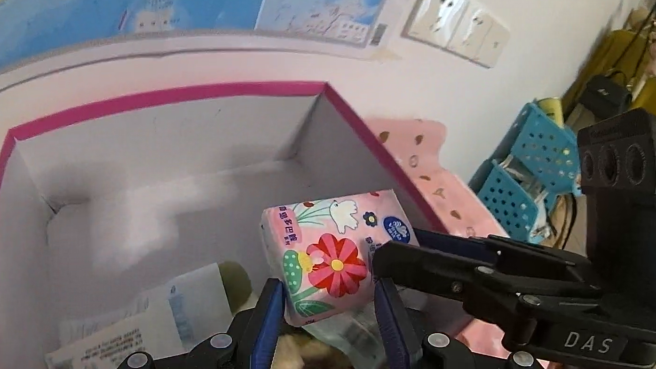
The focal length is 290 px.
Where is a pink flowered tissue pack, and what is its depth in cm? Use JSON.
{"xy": [320, 244], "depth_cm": 12.7}
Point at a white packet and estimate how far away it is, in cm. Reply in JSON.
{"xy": [197, 297], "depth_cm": 13.4}
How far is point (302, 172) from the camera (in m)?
0.32
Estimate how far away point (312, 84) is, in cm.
25.0
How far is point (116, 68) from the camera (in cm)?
16.6
